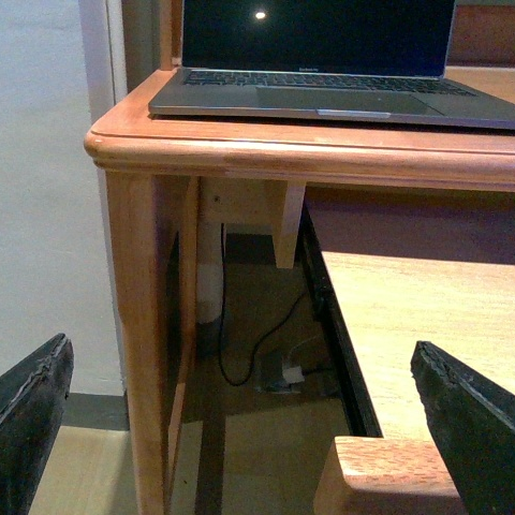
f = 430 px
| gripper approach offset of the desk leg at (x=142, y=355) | 23.8 cm. |
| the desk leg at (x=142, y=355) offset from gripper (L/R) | 6.8 cm to the left. |
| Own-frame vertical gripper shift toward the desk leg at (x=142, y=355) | Down. |
